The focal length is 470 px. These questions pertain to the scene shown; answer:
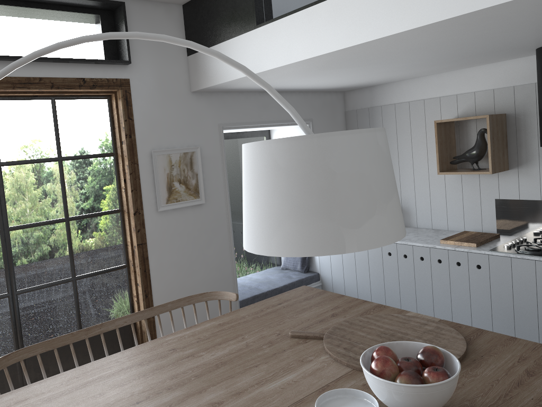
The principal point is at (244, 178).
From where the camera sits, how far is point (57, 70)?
316 centimetres

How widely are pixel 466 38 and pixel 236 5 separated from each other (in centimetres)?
149

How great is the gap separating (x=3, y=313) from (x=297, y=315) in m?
1.97

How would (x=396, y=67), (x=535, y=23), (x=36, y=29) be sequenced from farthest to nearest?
1. (x=396, y=67)
2. (x=36, y=29)
3. (x=535, y=23)

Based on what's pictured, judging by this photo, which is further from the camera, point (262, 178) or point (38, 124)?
point (38, 124)

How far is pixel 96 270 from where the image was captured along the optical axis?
3472 mm

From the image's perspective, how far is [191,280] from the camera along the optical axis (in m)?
3.81

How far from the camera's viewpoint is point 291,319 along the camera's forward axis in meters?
2.45

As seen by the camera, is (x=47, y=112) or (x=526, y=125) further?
(x=526, y=125)

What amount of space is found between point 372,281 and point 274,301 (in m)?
1.79

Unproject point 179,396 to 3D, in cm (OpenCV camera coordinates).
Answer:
(-24, 83, 178)

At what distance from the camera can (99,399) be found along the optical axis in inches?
71.2

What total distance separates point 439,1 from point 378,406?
1.70 m

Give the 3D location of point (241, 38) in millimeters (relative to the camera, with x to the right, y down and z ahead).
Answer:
(-19, -963, 3222)

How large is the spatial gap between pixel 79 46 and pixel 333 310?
2.51 meters

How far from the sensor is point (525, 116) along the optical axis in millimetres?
3613

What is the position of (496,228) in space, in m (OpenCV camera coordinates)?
(2.09, 0.42, 3.88)

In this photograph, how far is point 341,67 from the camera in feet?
10.6

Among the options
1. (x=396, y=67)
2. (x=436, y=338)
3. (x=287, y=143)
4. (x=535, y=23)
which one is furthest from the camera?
(x=396, y=67)

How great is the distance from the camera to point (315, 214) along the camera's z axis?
1.11 meters

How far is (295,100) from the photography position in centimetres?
453

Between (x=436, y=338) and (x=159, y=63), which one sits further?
(x=159, y=63)

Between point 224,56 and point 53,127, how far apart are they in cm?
237
